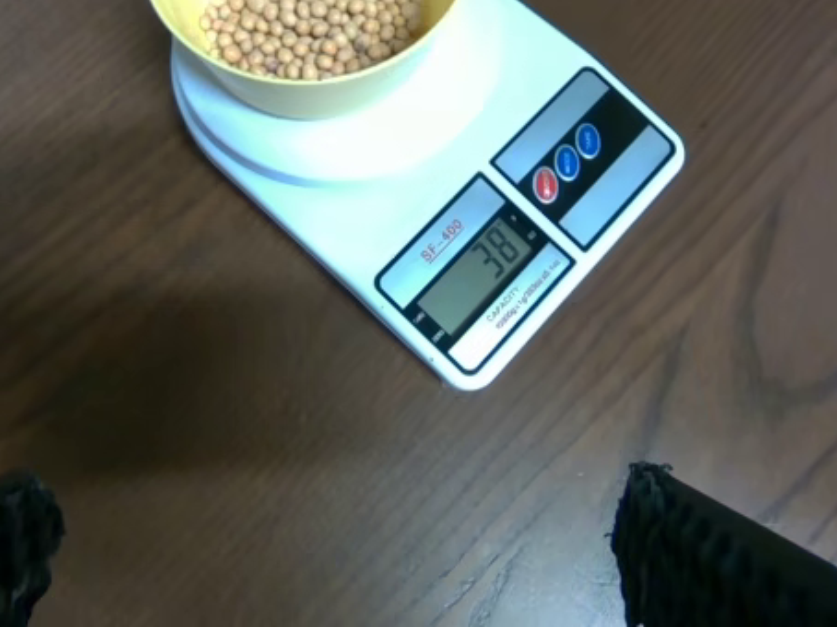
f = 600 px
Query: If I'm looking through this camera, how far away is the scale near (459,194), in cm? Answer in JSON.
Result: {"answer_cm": 25}
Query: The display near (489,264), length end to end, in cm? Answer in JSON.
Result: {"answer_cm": 5}
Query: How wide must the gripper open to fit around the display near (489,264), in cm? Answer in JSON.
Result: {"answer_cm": 2}
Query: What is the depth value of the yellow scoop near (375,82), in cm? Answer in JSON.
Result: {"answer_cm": 21}
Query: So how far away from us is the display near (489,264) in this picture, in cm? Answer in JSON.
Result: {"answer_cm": 25}
